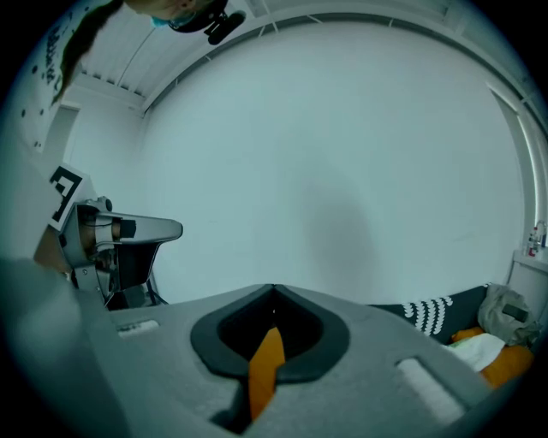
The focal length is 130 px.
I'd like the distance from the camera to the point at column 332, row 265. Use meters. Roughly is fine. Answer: 0.48
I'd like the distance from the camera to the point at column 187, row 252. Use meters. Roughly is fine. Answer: 0.77
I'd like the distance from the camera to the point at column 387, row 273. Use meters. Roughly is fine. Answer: 0.40
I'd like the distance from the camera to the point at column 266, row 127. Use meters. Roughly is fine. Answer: 0.56
